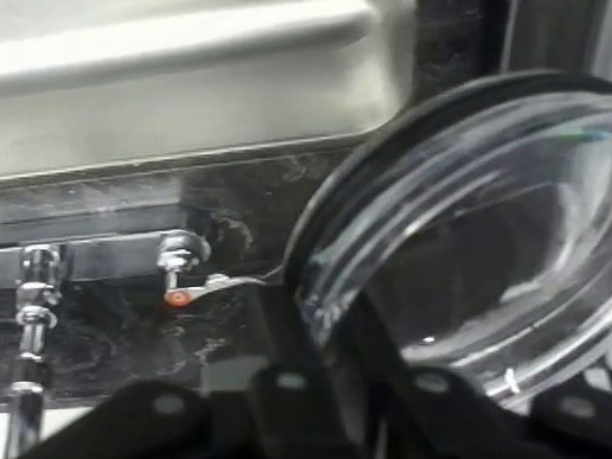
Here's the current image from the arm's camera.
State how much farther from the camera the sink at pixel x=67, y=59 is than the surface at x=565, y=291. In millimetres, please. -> 492
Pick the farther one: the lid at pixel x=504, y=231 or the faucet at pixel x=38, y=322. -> faucet
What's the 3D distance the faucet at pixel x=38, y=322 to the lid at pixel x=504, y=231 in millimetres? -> 500
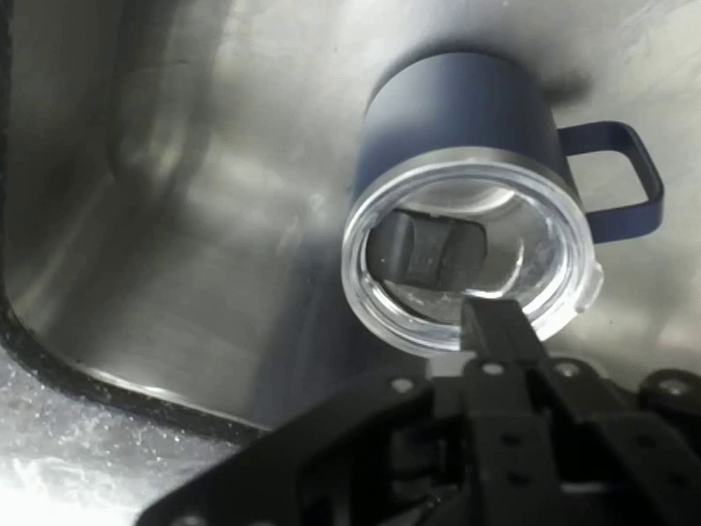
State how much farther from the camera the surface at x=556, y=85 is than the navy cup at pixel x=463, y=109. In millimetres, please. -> 60
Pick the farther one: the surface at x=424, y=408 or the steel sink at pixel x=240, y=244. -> steel sink at pixel x=240, y=244
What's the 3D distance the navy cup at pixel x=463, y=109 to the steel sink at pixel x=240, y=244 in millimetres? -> 149
